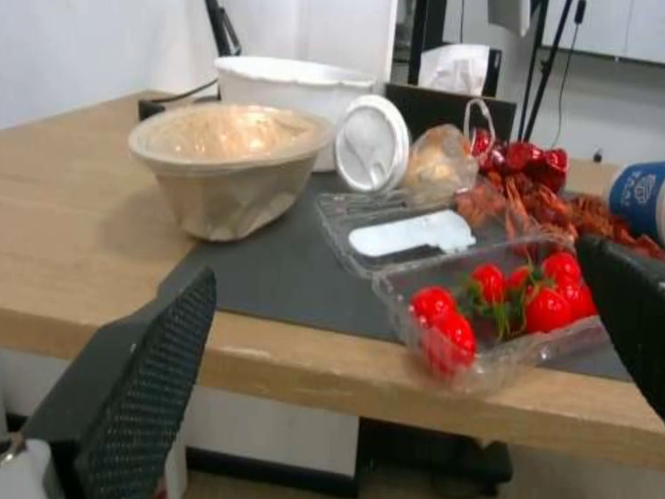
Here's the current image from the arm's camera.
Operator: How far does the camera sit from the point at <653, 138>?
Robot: 268.3 cm
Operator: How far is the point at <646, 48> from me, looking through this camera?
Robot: 224.4 cm
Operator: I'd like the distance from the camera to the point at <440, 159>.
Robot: 44.7 cm
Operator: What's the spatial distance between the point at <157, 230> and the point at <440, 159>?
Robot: 27.7 cm
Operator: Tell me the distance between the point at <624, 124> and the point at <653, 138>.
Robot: 21.1 cm
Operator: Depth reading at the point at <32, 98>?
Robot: 91.1 cm
